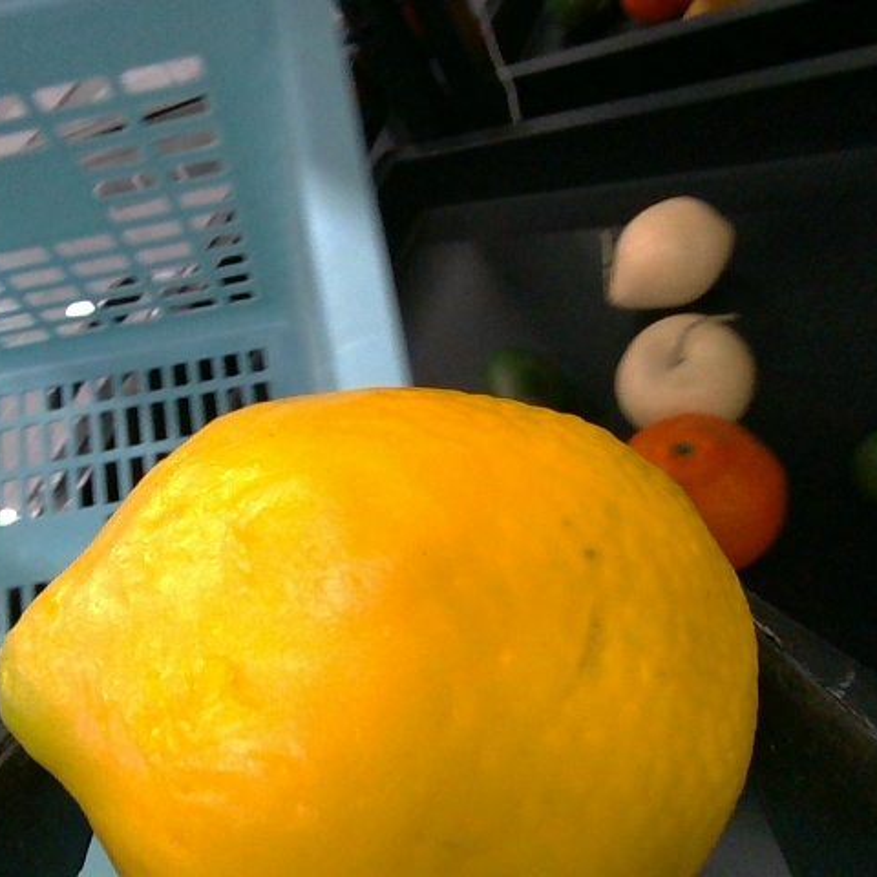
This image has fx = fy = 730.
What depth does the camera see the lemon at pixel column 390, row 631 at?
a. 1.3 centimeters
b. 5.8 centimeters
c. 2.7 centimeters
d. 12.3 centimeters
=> b. 5.8 centimeters
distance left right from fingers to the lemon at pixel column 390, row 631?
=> left by 0.5 centimeters
